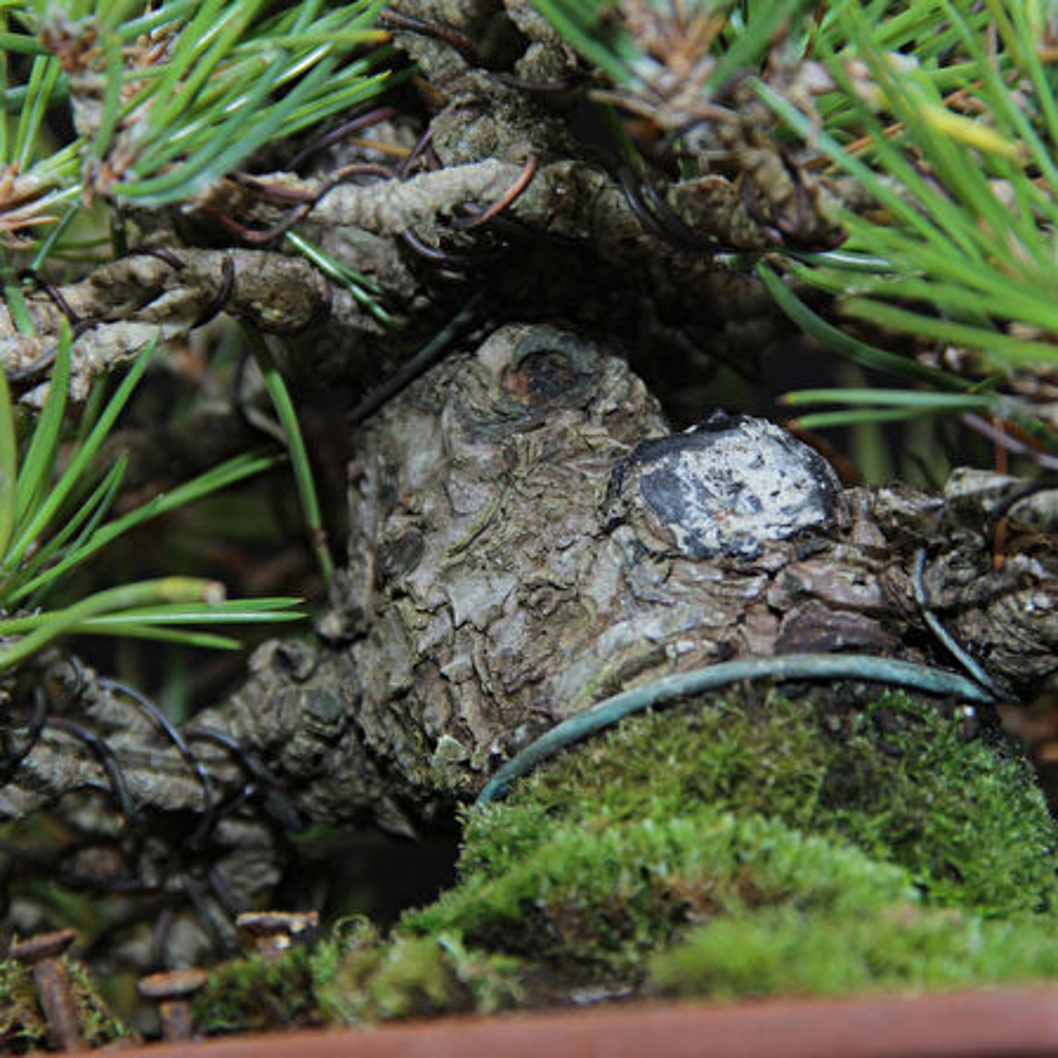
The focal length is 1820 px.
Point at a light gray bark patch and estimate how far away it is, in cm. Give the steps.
Location: (733, 487)
Edges: (622, 478), (839, 494)
Size in the image = sqrt((839 - 622)^2 + (494 - 478)^2) = 218 px
Actual size: about 2.9 cm
Depth = focal length * actual size / size in the image = 1820 * 2.9 / 218 = 24.2 cm
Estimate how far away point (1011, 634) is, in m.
0.230
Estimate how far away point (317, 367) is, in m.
0.292
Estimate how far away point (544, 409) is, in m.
0.267
